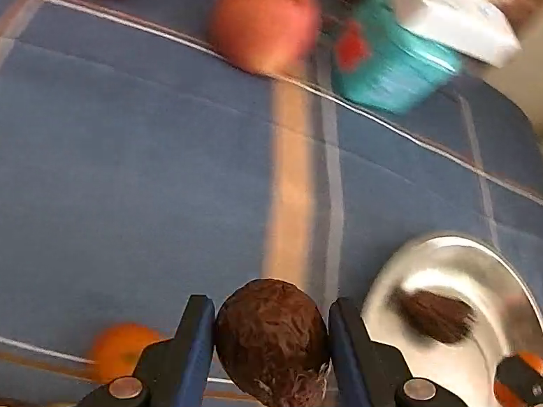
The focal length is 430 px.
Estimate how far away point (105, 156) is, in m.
0.223
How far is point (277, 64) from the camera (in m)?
0.287
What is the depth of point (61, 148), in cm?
21.2
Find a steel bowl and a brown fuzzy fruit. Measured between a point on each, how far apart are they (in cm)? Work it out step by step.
Steel bowl: pixel (504, 283), depth ~ 30.9 cm
Brown fuzzy fruit: pixel (272, 349), depth ~ 10.4 cm
Gap across the image ~ 19.8 cm
Depth gap = 30.9 - 10.4 = 20.5 cm
Distance = sqrt(gap across the image**2 + depth gap**2) = sqrt(19.8**2 + 20.5**2) = 28.5 cm
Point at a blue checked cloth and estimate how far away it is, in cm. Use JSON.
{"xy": [92, 150], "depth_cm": 22.0}
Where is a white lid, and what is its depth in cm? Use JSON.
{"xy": [455, 12], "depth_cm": 27.0}
